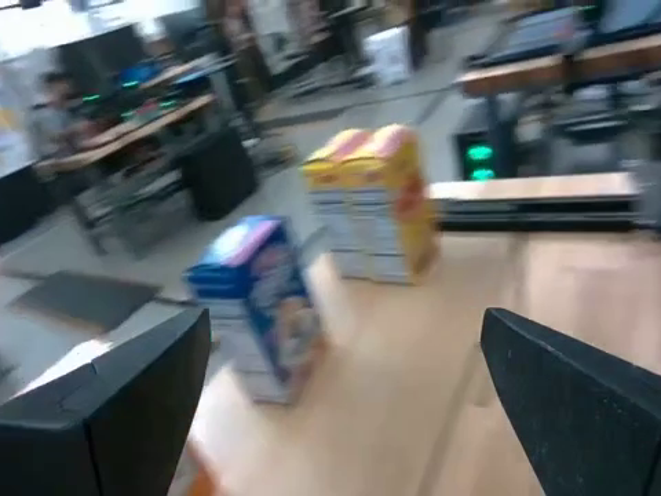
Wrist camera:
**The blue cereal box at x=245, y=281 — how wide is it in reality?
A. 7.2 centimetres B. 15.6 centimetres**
A

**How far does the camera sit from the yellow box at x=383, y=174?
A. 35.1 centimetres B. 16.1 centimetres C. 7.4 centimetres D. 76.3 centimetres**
A

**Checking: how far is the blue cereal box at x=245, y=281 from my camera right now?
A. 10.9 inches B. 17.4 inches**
A

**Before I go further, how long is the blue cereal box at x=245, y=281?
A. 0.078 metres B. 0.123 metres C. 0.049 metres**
B

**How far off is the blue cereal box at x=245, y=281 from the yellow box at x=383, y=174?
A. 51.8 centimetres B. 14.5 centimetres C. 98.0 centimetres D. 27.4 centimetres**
B

